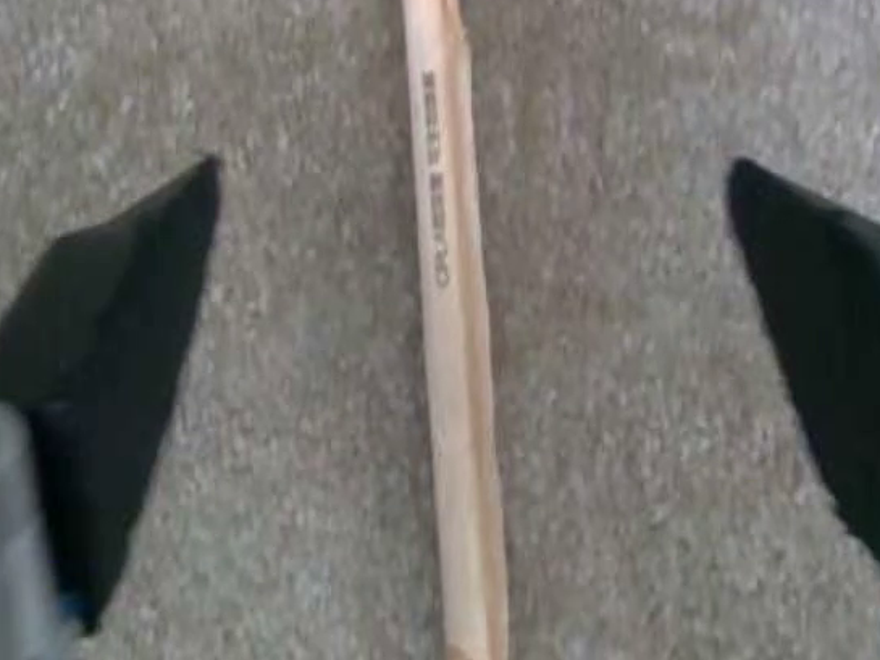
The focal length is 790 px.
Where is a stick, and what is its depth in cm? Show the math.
Position in the image: (443, 179)
Opposite edges: (414, 177), (477, 172)
Span in the image = √((477 − 414)² + (177 − 172)²) = 63 px
Real span ≈ 1.4 cm
Distance = focal length × real span ÷ span in the image = 790 × 1.4 ÷ 63 = 17.6 cm
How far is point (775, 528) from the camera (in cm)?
18.8
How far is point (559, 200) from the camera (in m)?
0.190
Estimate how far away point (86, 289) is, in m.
0.094
